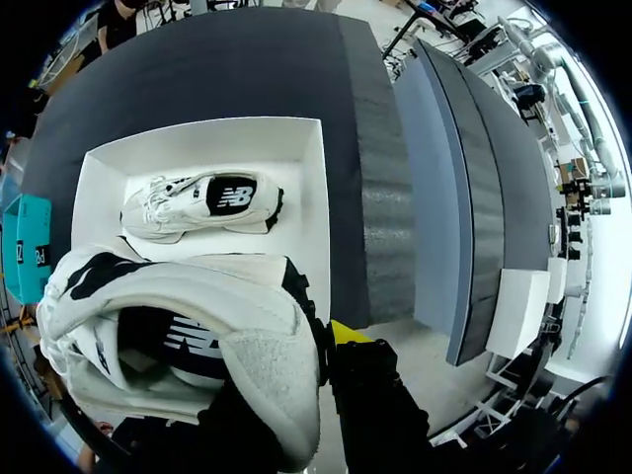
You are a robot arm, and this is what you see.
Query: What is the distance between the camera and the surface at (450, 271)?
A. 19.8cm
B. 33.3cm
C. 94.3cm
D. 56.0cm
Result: D. 56.0cm
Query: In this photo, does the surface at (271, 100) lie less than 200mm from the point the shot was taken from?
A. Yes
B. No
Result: B. No
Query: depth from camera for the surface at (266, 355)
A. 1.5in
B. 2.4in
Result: B. 2.4in
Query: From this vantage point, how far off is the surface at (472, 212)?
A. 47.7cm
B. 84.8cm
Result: A. 47.7cm
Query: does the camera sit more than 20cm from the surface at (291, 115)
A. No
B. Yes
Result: B. Yes
